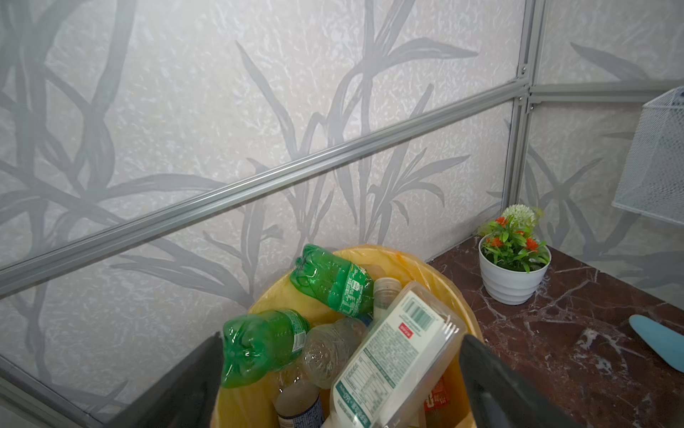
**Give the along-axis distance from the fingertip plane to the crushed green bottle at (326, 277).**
19.4 cm.

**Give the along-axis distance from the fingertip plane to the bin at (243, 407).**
8.4 cm.

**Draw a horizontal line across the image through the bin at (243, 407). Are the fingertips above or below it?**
Above.

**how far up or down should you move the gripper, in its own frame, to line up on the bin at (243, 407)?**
20.5 cm down.

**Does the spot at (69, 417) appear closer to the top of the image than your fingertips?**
No.

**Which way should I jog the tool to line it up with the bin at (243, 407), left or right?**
Left.

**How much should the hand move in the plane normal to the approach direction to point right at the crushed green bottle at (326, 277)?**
1.6 cm left; 13.1 cm down.

